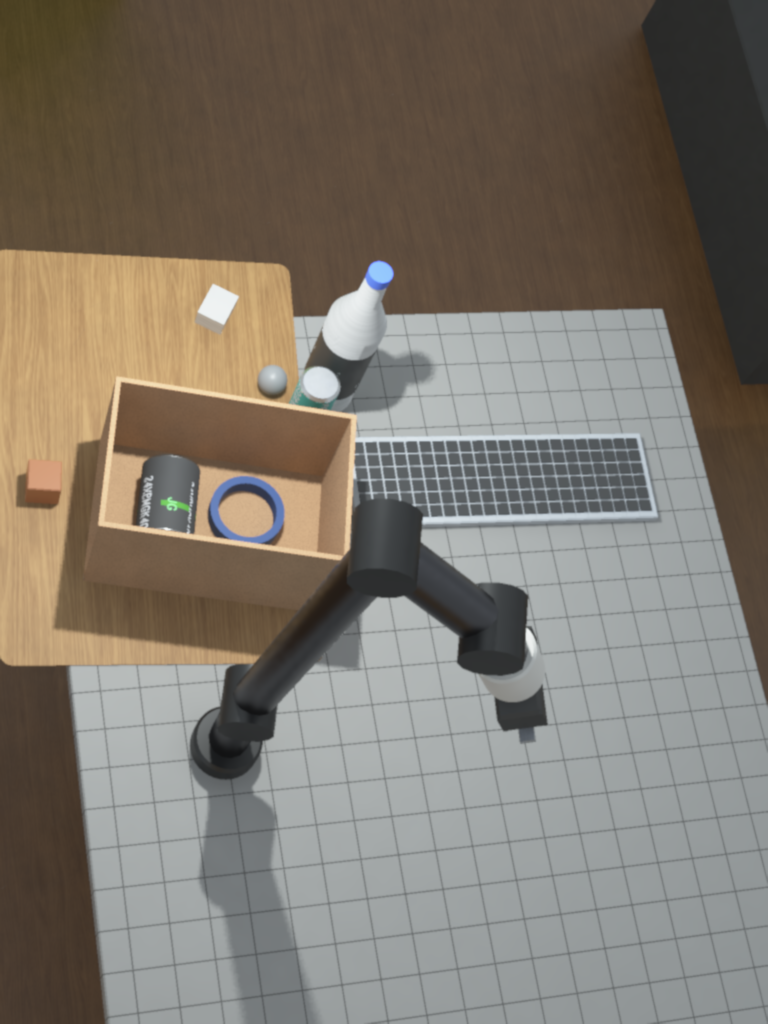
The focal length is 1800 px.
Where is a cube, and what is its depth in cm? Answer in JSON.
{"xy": [43, 481], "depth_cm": 223.3}
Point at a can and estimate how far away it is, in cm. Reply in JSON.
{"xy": [168, 494], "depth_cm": 223.0}
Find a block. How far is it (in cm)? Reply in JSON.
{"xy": [216, 309], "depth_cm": 241.6}
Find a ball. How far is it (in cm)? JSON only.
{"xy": [272, 379], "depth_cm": 238.2}
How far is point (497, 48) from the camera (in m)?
3.75
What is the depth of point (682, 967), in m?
2.23
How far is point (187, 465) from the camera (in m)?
2.26
